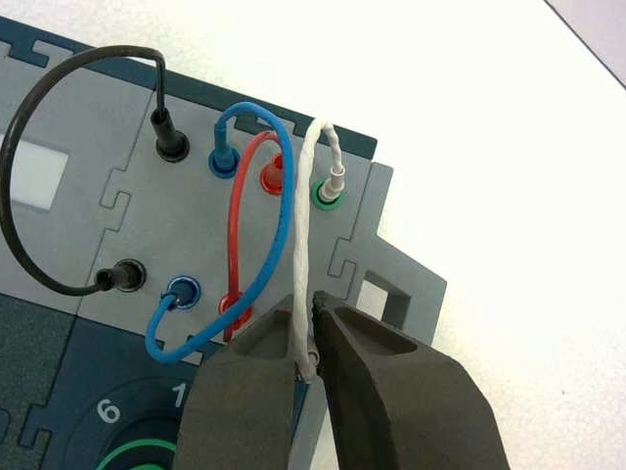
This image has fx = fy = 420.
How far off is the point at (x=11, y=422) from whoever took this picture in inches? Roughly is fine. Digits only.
6
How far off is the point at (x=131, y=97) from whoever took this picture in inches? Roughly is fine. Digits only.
7
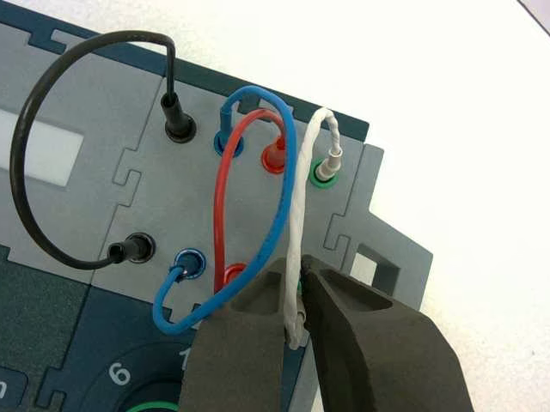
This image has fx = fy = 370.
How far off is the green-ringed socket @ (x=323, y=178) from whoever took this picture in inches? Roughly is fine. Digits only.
6
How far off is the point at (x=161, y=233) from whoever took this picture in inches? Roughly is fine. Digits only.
6
